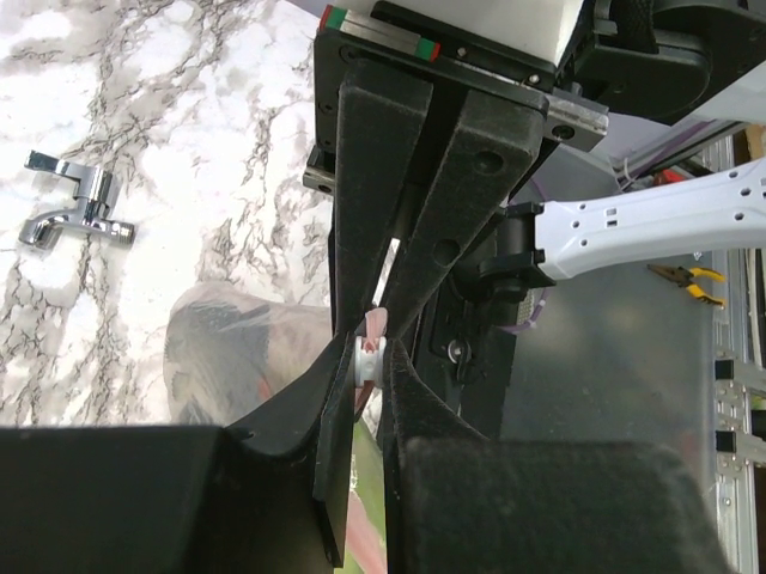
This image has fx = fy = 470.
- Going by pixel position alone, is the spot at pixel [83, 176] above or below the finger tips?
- Above.
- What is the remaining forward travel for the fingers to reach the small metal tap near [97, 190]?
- Approx. 25.0 centimeters.
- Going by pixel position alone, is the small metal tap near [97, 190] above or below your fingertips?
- Above.
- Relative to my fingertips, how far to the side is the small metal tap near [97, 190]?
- Left: 24.7 centimeters.
